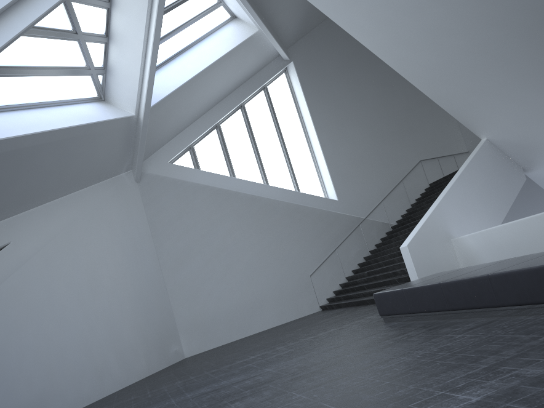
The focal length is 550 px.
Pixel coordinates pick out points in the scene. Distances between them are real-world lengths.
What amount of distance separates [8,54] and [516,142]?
1369cm

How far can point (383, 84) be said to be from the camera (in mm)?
24141

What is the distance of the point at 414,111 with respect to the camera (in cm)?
2468

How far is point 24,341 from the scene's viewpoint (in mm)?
10380

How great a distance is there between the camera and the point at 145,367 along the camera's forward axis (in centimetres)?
1402

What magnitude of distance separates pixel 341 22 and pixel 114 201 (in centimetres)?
782

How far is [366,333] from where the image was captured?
373 inches

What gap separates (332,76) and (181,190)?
8.78 metres

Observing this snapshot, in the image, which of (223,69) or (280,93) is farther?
(280,93)

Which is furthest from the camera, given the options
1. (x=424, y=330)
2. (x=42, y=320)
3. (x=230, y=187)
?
(x=230, y=187)

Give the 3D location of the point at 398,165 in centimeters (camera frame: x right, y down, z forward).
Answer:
(535, -161, 2316)

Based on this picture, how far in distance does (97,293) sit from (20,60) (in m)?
5.54

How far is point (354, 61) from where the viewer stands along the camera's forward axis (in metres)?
23.6

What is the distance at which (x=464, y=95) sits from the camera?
1493 centimetres

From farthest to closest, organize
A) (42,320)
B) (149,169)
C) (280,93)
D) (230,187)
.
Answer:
(280,93)
(230,187)
(149,169)
(42,320)

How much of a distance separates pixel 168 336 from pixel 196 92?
7720mm

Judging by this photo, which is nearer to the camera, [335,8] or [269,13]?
[335,8]

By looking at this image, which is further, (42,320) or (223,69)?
(223,69)

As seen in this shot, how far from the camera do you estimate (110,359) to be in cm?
1273

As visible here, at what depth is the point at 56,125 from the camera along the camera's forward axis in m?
11.9

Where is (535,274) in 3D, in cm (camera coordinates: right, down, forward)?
(303, 81, 629)

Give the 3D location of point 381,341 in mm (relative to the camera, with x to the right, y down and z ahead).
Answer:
(1624, 2030, 8052)

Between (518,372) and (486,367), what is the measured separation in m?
0.46
